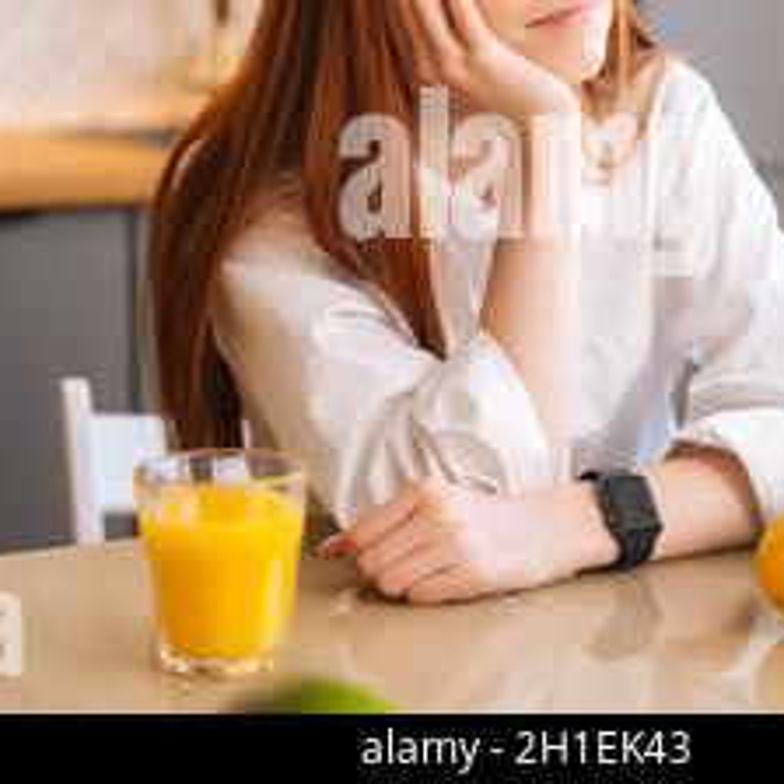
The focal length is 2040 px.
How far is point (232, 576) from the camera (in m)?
1.049
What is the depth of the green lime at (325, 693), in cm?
69.4
